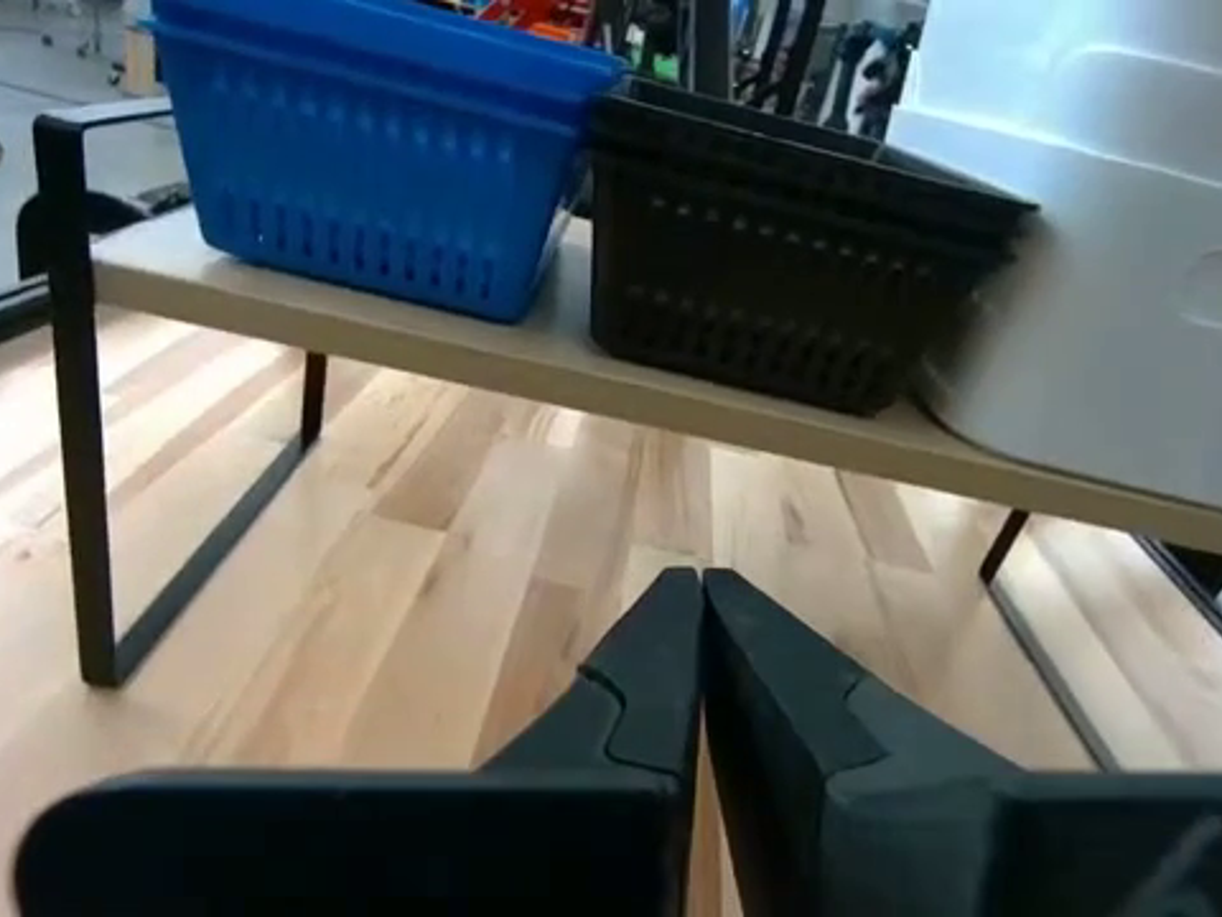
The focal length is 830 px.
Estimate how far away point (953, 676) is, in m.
0.379
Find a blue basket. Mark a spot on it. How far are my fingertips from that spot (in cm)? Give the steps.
Where the fingertips would meet: pixel (712, 609), depth ≈ 11.0 cm
Blue basket: pixel (380, 115), depth ≈ 19.8 cm
Ahead = object depth - fingertip depth = 19.8 - 11.0 = 8.8 cm
Right of the fingertips ≈ -7.2 cm
Down from the fingertips ≈ -10.3 cm
Distance = √(ahead² + right² + down²) = √(8.8² + (-7.2)² + (-10.3)²) = 15.3 cm
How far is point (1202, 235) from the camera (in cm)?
19.8
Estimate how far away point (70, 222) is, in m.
0.193
